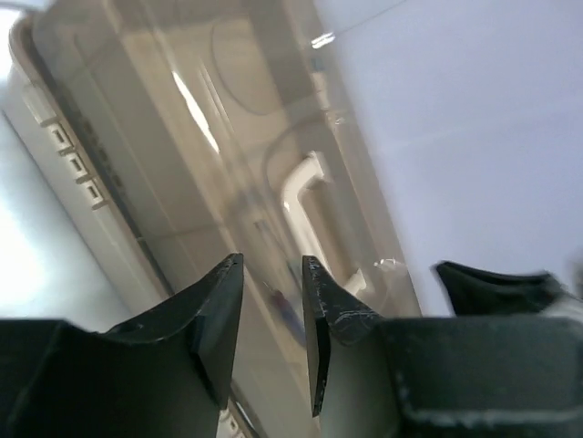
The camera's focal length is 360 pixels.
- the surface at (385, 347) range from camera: 38 millimeters
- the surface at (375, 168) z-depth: 753 millimeters
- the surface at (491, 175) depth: 629 millimeters
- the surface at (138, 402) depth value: 54 millimeters
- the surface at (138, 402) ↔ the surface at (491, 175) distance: 703 millimeters
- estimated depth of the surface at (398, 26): 649 millimeters
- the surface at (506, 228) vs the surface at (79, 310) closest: the surface at (79, 310)
